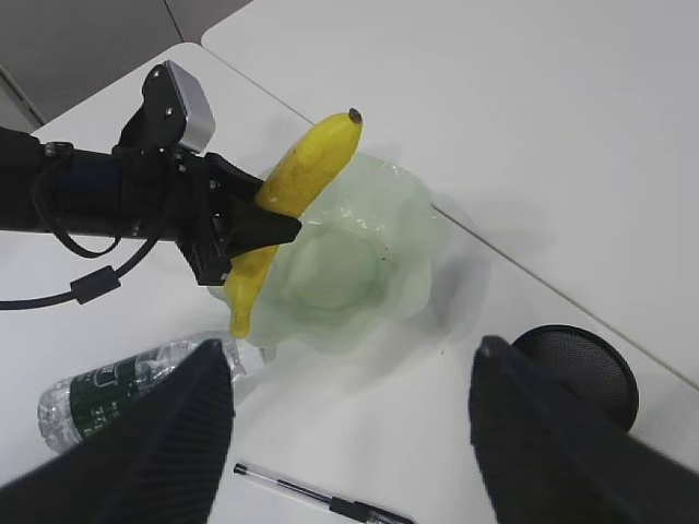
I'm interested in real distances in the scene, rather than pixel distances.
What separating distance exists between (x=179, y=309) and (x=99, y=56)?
3.135 feet

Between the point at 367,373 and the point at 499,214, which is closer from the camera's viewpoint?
the point at 367,373

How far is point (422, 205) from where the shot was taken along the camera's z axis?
20.18 inches

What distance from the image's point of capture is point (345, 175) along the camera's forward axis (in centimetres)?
54.9

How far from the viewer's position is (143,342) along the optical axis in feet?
1.704

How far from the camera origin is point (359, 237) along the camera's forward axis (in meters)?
0.550

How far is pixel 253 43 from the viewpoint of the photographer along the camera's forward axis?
30.35 inches

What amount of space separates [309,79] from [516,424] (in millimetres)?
672

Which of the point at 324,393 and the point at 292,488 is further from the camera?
the point at 324,393

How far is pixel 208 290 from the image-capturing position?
541mm

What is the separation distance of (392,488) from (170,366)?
20.2cm

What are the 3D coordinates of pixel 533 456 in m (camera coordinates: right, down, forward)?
(0.028, 0.033, 0.083)

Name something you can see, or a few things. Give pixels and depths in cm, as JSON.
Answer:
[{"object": "banana", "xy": [295, 185], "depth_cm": 35.8}, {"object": "plate", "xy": [371, 262], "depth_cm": 53.3}]

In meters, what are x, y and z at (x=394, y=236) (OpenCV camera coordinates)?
(0.043, -0.005, 0.534)

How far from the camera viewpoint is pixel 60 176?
305mm

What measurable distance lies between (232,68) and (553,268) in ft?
1.654

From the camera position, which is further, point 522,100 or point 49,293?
point 522,100

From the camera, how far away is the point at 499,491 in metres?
0.101
